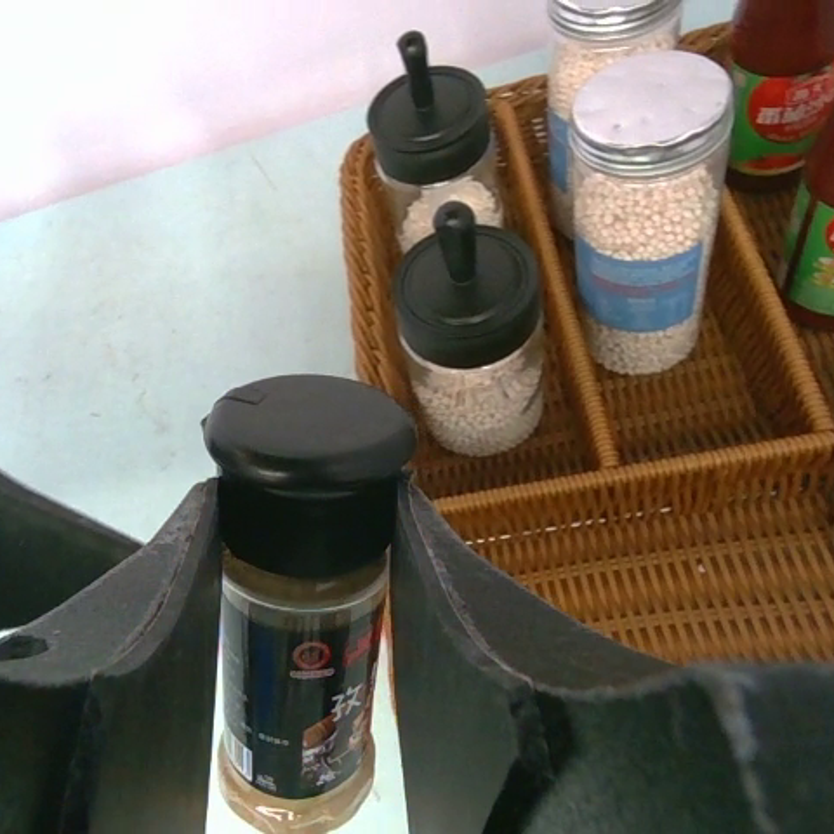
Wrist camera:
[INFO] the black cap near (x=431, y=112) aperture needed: 0.064 metres.
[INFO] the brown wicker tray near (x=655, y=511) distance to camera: 0.336 metres.
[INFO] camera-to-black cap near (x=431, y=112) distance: 0.374 metres.
